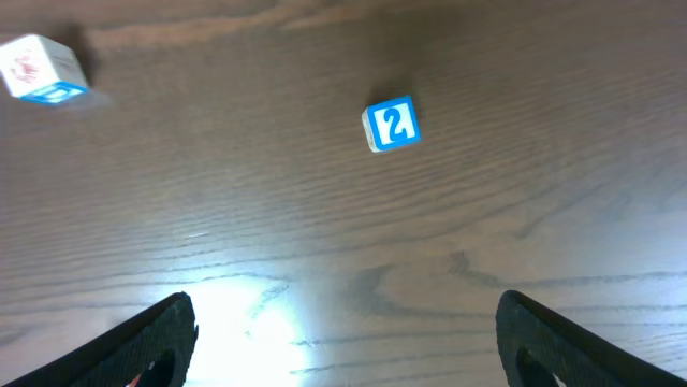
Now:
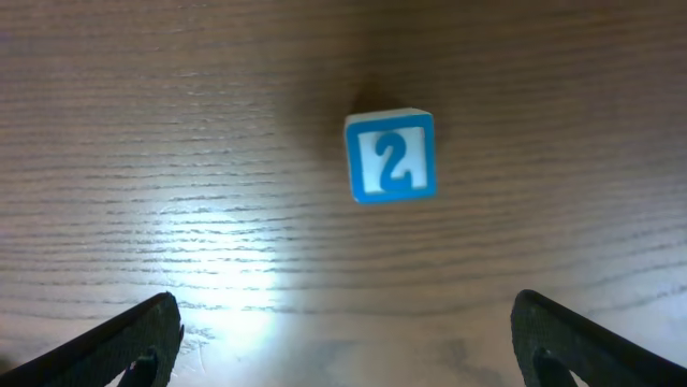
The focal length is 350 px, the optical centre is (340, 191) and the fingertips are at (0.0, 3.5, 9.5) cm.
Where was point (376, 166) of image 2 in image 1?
[386, 128]
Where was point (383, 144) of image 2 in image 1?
[388, 115]
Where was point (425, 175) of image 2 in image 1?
[413, 130]
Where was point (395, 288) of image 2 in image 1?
[410, 220]
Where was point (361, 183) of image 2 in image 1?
[379, 139]
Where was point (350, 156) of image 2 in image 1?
[371, 125]
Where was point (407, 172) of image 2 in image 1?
[403, 129]
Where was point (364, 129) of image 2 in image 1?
[377, 109]
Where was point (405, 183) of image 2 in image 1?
[403, 136]
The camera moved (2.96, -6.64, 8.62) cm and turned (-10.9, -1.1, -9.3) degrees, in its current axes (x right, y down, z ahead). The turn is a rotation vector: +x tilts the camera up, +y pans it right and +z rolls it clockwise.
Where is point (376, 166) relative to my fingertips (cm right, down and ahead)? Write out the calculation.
Same point in image 1: (386, 128)
Lens distortion: small
Corrected for the turn = (386, 128) rotated by (10.9, 1.1, 9.3) degrees = (411, 65)
Shift in y = 65 - 166 = -101 px
Pixels from centre = 65 - 191 = -126 px
Depth = (focal length × move down - pixels from centre × move ahead) / shift = (350 × (-6.64) - (-126) × 8.62) / (-101) = (-2324 - (-1086.12)) / (-101) = -1237.88 / (-101) = 12.3 cm
Right of the camera = (x - centre x) × depth / focal length = (376 - 340) × 12.3 / 350 = 1.3 cm
Down from the camera = (y - centre y) × depth / focal length = (166 - 191) × 12.3 / 350 = -0.9 cm
Offset = (right, down, depth) - fingertips = (1.3, -0.9, 12.3) - (0.0, 3.5, 9.5) = (1.3, -4.4, 2.8) cm
Is that point where the fingertips would close? no
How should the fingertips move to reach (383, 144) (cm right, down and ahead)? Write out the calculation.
Same point in image 1: (388, 115)
Lens distortion: small
Corrected for the turn = (388, 115) rotated by (10.9, 1.1, 9.3) degrees = (416, 51)
Shift in y = 51 - 144 = -93 px
Pixels from centre = 51 - 191 = -140 px
Depth = (focal length × move down - pixels from centre × move ahead) / shift = (350 × (-6.64) - (-140) × 8.62) / (-93) = (-2324 - (-1206.8)) / (-93) = -1117.2 / (-93) = 12.0 cm
Right of the camera = (x - centre x) × depth / focal length = (383 - 340) × 12.0 / 350 = 1.5 cm
Down from the camera = (y - centre y) × depth / focal length = (144 - 191) × 12.0 / 350 = -1.6 cm
Offset = (right, down, depth) - fingertips = (1.5, -1.6, 12.0) - (0.0, 3.5, 9.5) = (1.5, -5.1, 2.5) cm
Is that point where the fingertips would close? no
